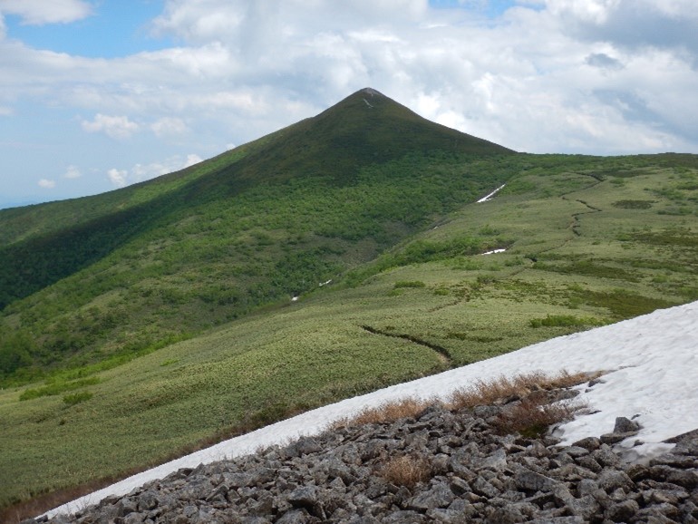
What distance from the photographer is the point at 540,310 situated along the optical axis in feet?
121

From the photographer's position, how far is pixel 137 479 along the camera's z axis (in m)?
20.8

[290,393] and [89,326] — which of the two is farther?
[89,326]

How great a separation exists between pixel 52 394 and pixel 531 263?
3835 cm

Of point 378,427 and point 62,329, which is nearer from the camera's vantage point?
point 378,427

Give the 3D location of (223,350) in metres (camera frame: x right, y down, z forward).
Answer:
(-7.66, 5.39, 39.59)

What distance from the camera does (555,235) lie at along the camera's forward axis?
68000 millimetres

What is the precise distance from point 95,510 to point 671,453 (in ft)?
37.8

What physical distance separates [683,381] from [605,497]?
15.5ft

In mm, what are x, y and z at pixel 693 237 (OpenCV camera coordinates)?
(33247, -2322, 62750)

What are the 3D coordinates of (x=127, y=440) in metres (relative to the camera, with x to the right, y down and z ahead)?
(-9.46, 7.60, 27.72)

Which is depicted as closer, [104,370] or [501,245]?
[104,370]

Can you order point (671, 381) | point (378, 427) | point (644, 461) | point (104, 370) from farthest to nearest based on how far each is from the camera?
point (104, 370) > point (378, 427) > point (671, 381) > point (644, 461)

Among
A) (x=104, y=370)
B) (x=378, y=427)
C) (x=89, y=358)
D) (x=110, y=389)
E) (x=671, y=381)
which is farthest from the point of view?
(x=89, y=358)

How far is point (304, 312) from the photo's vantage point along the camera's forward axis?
153ft

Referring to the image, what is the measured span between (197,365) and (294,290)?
42511 mm

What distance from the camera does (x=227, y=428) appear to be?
84.6ft

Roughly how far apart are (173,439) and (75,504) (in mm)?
7278

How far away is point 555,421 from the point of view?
39.2 feet

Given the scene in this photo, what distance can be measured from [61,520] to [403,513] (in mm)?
8242

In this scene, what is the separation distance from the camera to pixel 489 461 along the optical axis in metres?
10.5

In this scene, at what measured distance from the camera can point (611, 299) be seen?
1617 inches

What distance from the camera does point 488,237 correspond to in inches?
2724
